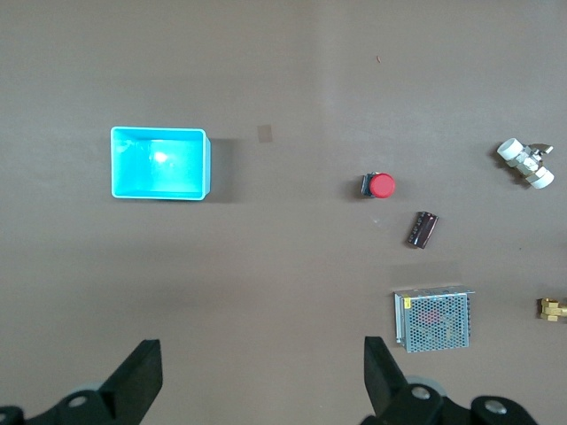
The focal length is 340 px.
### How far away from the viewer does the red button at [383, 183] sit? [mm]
524

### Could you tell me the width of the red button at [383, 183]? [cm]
3.8

